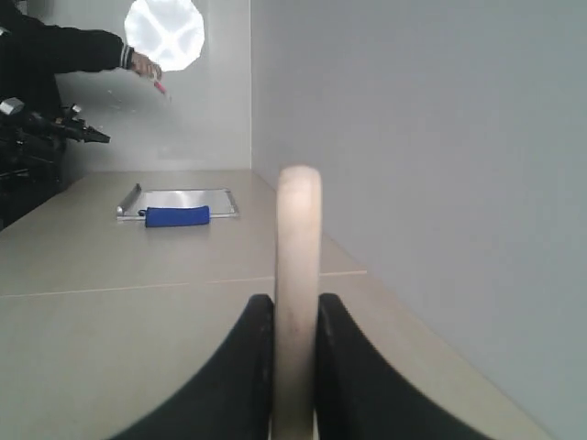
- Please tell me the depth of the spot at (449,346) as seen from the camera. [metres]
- 0.547 m.
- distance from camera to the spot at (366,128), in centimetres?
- 78.7 cm.
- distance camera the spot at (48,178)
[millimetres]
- 1529 mm.
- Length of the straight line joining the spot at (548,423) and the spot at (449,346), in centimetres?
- 15.4 cm.
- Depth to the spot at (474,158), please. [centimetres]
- 49.7 cm.
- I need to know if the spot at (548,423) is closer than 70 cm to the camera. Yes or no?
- Yes.
